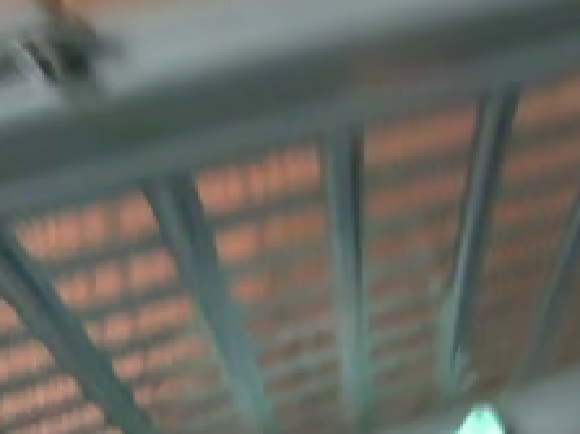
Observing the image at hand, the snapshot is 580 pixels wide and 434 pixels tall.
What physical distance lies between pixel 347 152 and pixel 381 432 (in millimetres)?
187

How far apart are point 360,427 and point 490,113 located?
179 millimetres

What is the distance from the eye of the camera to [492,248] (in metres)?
0.235

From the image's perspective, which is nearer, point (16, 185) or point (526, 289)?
point (16, 185)

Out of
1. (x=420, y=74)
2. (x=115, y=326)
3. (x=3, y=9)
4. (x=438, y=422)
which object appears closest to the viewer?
(x=3, y=9)

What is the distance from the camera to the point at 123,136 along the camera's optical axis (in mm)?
162

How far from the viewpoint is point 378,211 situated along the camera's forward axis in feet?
0.670

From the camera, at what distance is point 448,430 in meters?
0.341

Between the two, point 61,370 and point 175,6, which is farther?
point 61,370

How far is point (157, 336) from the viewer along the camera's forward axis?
0.225 m

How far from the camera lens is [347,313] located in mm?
244

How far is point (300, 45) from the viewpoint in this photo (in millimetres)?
156

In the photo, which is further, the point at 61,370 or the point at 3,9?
the point at 61,370

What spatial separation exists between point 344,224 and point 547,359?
15.9 centimetres

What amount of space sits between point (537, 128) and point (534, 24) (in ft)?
0.113

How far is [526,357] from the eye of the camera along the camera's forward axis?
31.5 cm

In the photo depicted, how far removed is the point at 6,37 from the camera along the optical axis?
5.73 inches

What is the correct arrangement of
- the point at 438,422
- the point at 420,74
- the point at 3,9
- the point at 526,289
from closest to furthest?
1. the point at 3,9
2. the point at 420,74
3. the point at 526,289
4. the point at 438,422

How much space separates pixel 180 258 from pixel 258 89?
0.054 meters

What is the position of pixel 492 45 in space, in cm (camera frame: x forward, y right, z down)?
(16.8, 4.1, -3.4)

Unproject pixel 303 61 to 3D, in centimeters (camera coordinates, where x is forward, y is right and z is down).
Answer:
(15.9, 0.3, -2.8)

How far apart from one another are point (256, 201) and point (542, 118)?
6.8 cm

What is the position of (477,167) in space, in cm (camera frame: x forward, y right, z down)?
(20.1, 4.5, -1.2)
